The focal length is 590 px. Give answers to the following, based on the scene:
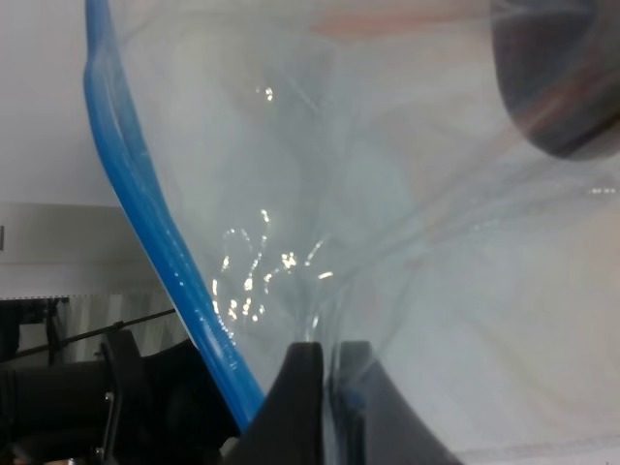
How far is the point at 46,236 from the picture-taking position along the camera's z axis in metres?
1.488

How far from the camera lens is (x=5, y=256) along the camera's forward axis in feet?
4.910

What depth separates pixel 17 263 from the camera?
1539 millimetres

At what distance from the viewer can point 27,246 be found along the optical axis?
1494mm

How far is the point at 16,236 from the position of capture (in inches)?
57.32

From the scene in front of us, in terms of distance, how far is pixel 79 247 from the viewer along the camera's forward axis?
1.560m

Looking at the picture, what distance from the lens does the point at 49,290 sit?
5.460 ft

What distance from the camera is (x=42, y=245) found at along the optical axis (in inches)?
59.34

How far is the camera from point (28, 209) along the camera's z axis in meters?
1.393
